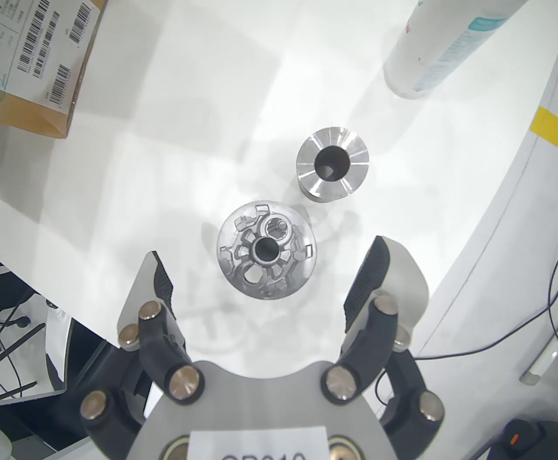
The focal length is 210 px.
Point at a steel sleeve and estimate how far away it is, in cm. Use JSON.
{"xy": [348, 174], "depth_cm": 10.7}
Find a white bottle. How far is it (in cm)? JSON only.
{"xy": [436, 48], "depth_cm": 9.1}
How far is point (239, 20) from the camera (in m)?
0.151
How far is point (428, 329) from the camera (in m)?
0.766
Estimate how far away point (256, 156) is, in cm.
16.3
